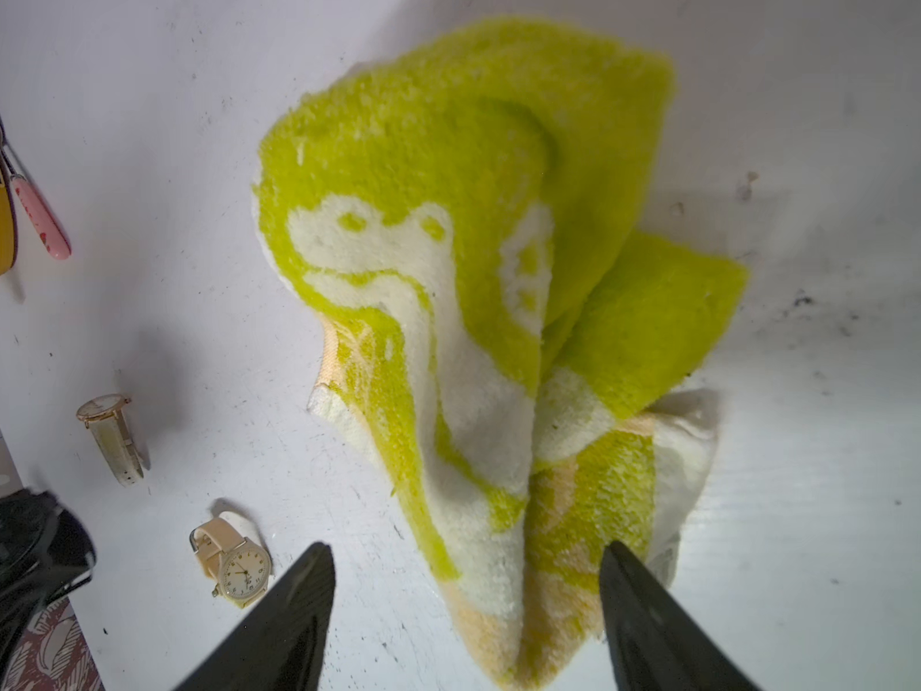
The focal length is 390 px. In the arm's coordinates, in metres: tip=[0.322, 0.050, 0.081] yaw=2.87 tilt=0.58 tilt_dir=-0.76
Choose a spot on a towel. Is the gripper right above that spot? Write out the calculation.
Towel: pixel (457, 270)
Where the gripper would land: (478, 550)
Error right in the picture: about -0.005 m
Error up in the picture: about 0.066 m
Picture right, in the arm's axes = (cos(yaw), sin(yaw)) = (cos(2.87), sin(2.87)) = (-0.963, 0.268)
Picture up, in the arm's axes = (-sin(yaw), cos(yaw)) = (-0.268, -0.963)
Move = error right * picture right + error up * picture up = -0.005 * (-0.963, 0.268) + 0.066 * (-0.268, -0.963) = (-0.013, -0.065) m
Target = tip + move = (0.322, 0.050) + (-0.013, -0.065) = (0.309, -0.015) m
Distance to move = sqrt((-0.013)^2 + (-0.065)^2) = 0.066 m
Lined up (within 0.02 m)? 0.066 >= 0.02, so no
